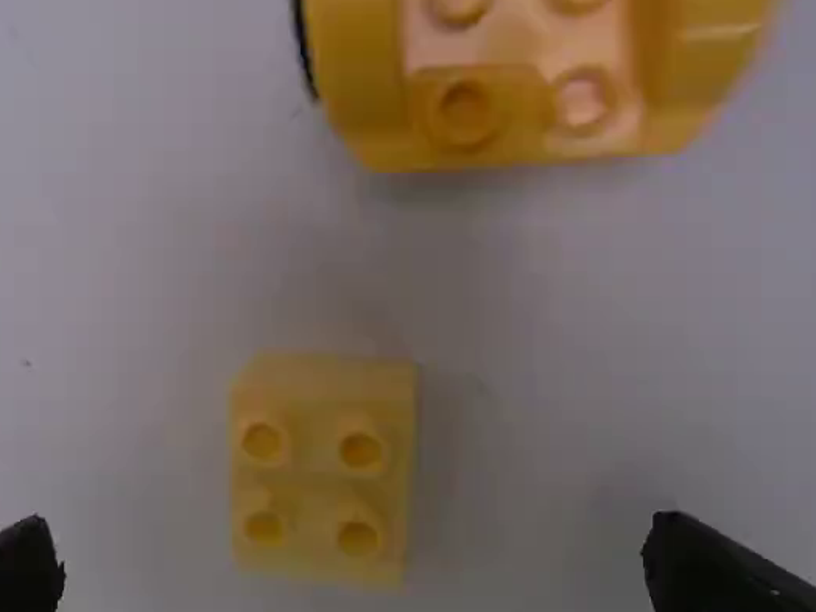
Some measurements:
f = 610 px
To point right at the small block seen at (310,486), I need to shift 0.7 cm left and 0.2 cm up.
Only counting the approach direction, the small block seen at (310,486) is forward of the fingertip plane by 1.2 cm.
